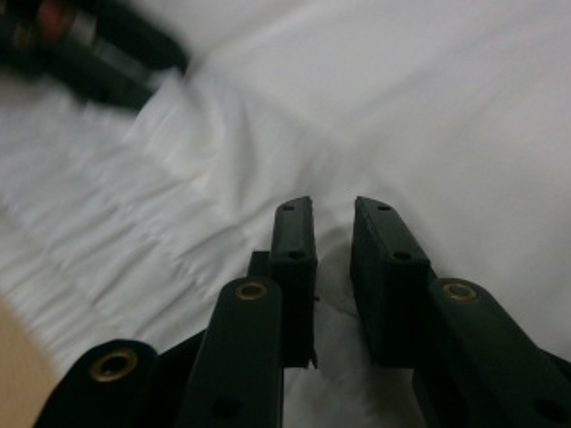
**Question:** depth from camera for pixel column 25, row 362
(in mm) Number only.
**Answer:** 153

**Question:** Say the depth of pixel column 148, row 170. (in mm) Number only.
**Answer:** 181

**Question:** Measure how far pixel column 113, row 222 and pixel column 148, row 170 are from each other. (in mm) Number only.
**Answer:** 29

**Question:** What's the camera's distance to pixel column 113, row 222 (mm)? Number only.
**Answer:** 168

**Question:** How far from the camera would you say pixel column 436, row 182 is (mm)? Number only.
**Answer:** 142

**Question:** Based on this photo, what's the distance between pixel column 436, row 182 and pixel column 107, row 248 (mm)? Number only.
**Answer:** 132

